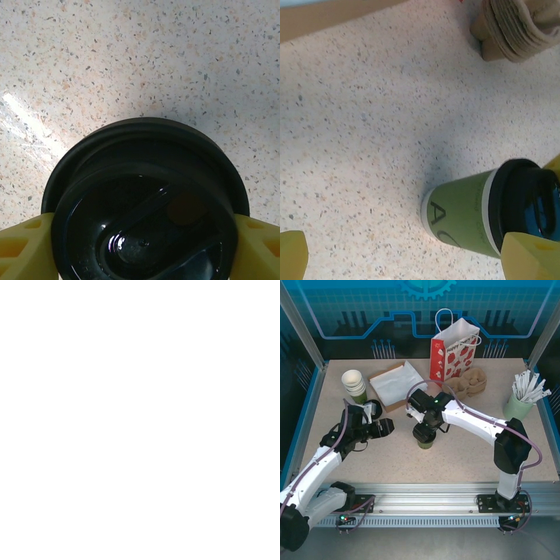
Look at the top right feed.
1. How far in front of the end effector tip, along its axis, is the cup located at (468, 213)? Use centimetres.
10.1
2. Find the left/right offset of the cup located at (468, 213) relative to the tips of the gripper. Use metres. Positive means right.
+0.053
